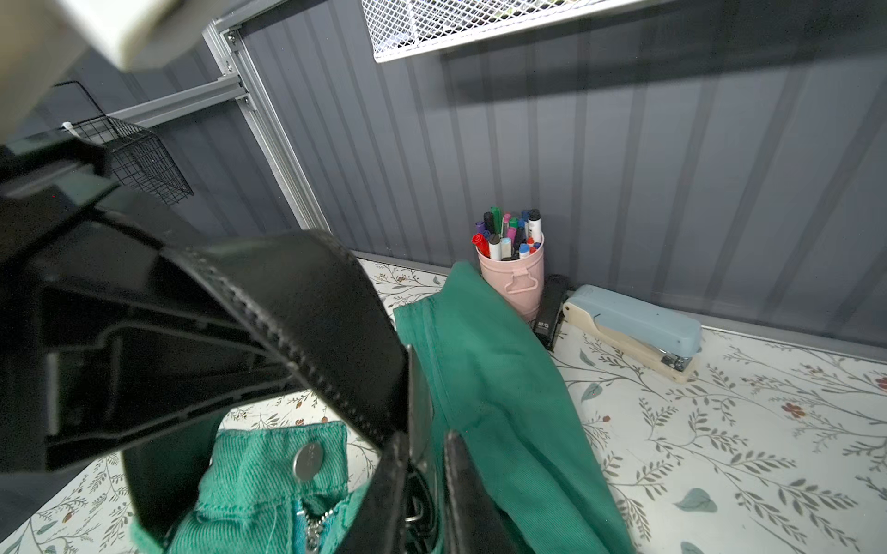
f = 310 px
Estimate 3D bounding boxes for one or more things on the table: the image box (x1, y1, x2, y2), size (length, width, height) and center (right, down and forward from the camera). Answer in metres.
blue stapler: [563, 285, 701, 383], [0.143, 0.043, 0.065], [0.227, 0.059, 0.398] m

